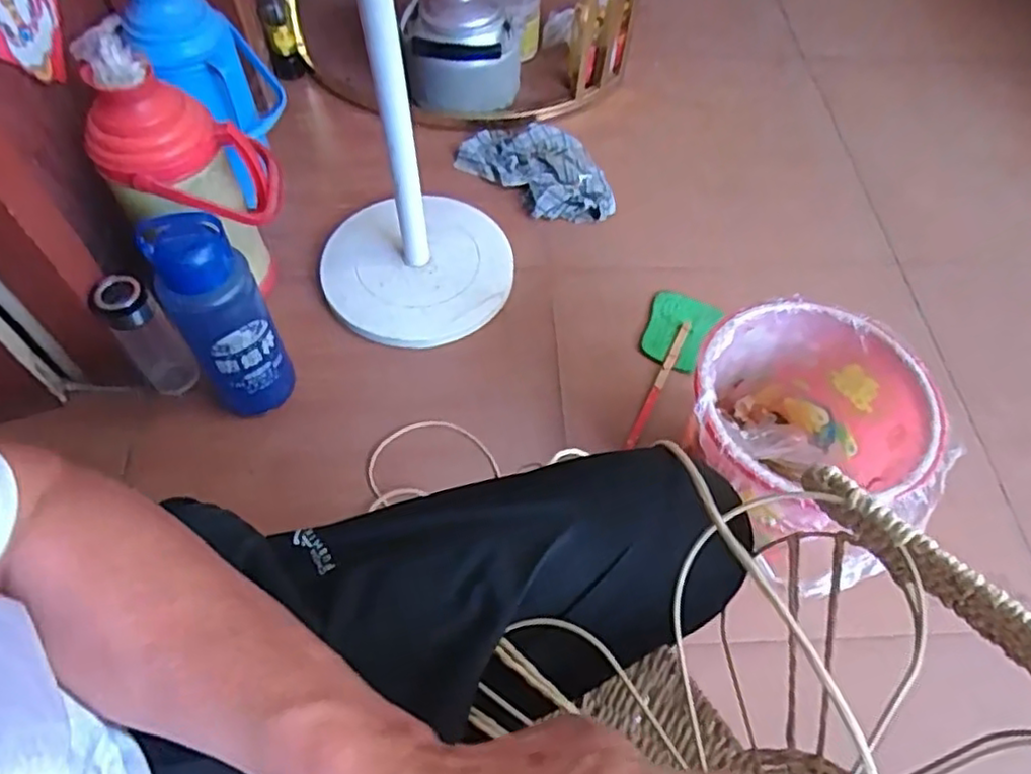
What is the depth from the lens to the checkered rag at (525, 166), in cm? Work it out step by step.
Opposite edges: (478, 131), (611, 216)
Physical span across the view ~ 28.0 cm
Apparent span = sqrt((611 - 478)**2 + (216 - 131)**2) = 158 px
Focal length ~ 680 px
Depth = focal length * physical span / apparent span = 680 * 28.0 / 158 = 120.5 cm
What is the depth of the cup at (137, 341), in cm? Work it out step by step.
Opposite edges: (103, 277), (189, 390)
Physical span across the view ~ 18.7 cm
Apparent span = sqrt((189 - 103)**2 + (390 - 277)**2) = 142 px
Depth = focal length * physical span / apparent span = 680 * 18.7 / 142 = 89.5 cm
